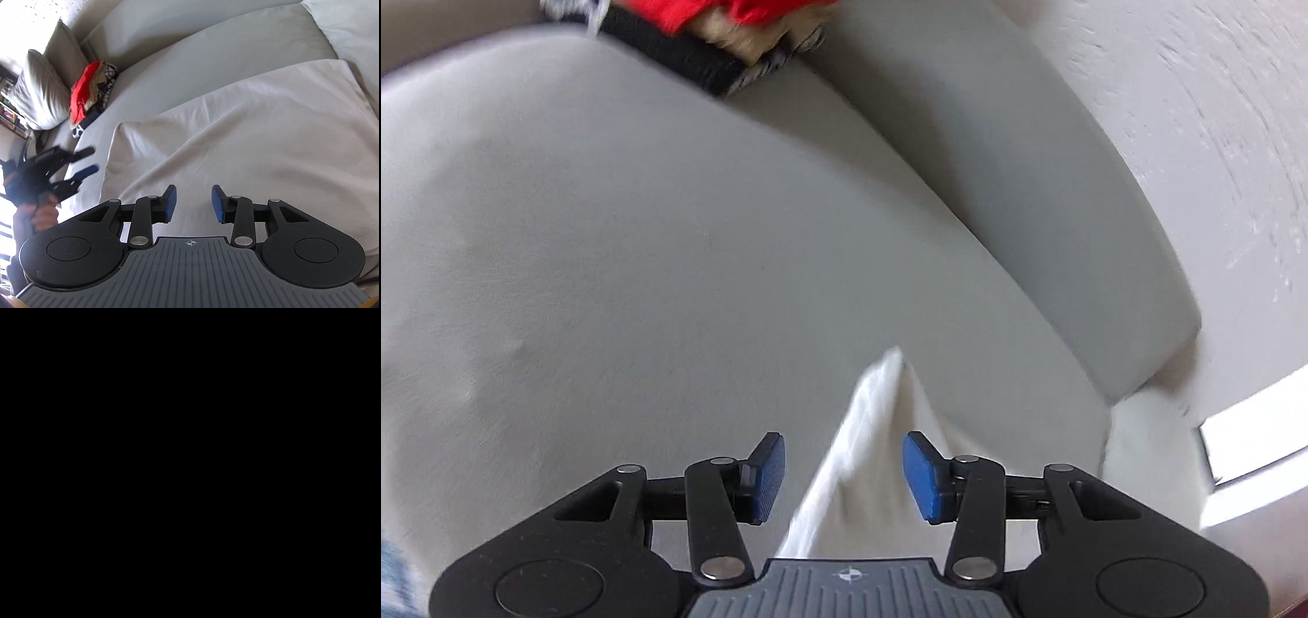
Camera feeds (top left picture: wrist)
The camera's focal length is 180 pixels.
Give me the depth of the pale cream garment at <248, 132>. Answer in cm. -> roughly 21.1cm
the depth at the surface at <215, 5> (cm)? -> roughly 39.4cm
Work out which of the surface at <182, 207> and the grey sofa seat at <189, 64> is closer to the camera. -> the surface at <182, 207>
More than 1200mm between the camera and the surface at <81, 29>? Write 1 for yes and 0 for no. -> 0
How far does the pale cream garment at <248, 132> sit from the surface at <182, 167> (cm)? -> roughly 10.0cm
